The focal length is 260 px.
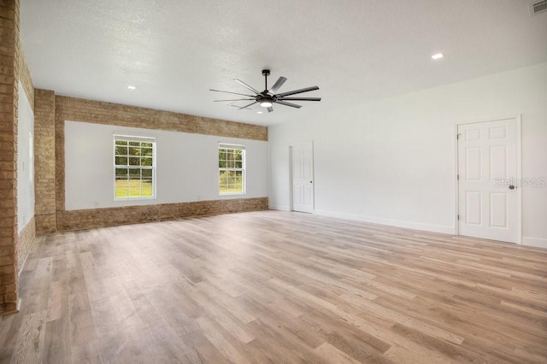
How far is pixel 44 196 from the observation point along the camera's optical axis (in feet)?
17.9

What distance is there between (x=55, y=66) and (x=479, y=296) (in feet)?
21.3

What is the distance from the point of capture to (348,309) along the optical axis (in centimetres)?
228

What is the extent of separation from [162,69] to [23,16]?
1.72 metres

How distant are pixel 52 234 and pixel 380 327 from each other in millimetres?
6393

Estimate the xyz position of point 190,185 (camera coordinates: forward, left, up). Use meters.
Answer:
(7.64, 2.42, -0.11)

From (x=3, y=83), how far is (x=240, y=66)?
111 inches

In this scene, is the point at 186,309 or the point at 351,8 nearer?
the point at 186,309

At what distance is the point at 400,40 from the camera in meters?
3.47

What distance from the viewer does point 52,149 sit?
5508 millimetres

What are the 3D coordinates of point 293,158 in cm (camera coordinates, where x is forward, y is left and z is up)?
(868, -66, 77)

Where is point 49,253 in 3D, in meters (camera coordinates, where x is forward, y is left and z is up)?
(4.08, 3.48, -1.11)

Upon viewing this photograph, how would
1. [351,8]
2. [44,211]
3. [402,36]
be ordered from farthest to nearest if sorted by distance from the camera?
[44,211] > [402,36] > [351,8]

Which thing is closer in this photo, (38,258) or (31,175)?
(38,258)

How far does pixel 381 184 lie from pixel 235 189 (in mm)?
4553

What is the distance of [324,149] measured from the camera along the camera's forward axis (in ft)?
24.9

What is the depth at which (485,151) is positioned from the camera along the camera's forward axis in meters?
4.80

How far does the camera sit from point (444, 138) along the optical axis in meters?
5.24

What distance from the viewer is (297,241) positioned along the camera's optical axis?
4.68m

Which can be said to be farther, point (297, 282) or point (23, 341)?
point (297, 282)

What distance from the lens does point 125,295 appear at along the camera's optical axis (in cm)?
258

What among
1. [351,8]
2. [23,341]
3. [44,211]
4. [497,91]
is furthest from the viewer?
[44,211]

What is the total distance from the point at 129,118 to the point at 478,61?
728 cm
